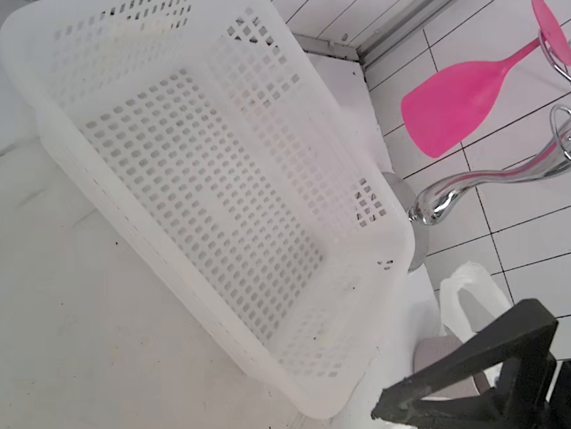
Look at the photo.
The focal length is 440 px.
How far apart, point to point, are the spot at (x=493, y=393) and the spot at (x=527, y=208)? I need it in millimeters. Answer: 507 mm
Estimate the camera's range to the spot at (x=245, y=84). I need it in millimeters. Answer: 498 mm
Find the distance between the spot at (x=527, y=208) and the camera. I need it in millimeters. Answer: 628 mm
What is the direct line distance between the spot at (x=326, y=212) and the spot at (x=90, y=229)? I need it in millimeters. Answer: 262 mm
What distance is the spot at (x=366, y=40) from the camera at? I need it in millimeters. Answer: 751 mm
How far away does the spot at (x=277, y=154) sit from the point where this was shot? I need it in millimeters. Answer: 521 mm
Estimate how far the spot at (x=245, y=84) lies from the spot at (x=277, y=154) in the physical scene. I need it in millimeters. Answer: 78 mm
